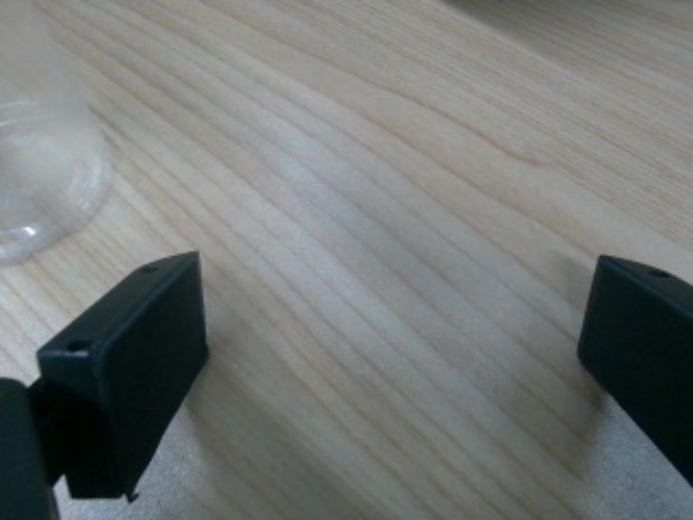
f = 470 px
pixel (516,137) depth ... 0.13 meters
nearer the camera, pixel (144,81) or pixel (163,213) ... pixel (163,213)
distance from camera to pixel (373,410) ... 0.10 meters
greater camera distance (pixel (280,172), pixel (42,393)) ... pixel (280,172)
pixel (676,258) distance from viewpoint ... 0.11 meters
